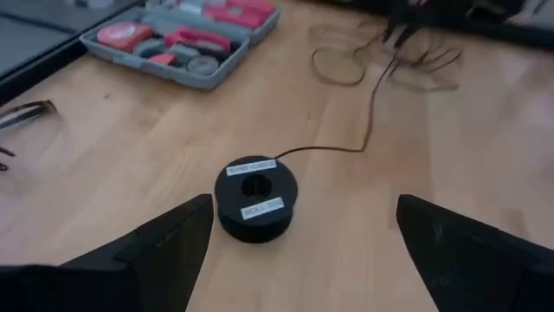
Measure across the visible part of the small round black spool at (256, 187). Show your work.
Real size ≈ 7.4 cm
Edges: (256, 156), (256, 243)
Apparent size = 243 − 156 = 87 px
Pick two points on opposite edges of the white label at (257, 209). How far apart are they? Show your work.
Real size ≈ 3.4 cm
Edges: (241, 215), (282, 201)
Apparent size = √((282 − 241)² + (215 − 201)²) = 43 px
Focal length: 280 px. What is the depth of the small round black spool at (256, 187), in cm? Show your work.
Depth = focal length × real size / apparent size = 280 × 7.4 / 87 = 23.8 cm
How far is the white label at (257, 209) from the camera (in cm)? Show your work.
Depth = focal length × real size / apparent size = 280 × 3.4 / 43 = 22.1 cm
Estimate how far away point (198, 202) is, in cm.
9.6
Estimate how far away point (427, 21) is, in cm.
32.9
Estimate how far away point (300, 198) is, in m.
0.266
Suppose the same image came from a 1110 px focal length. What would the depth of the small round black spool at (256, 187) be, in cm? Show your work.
Depth = focal length × real size / apparent size = 1110 × 7.4 / 87 = 94.4 cm
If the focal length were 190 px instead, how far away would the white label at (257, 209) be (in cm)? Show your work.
Depth = focal length × real size / apparent size = 190 × 3.4 / 43 = 15.0 cm
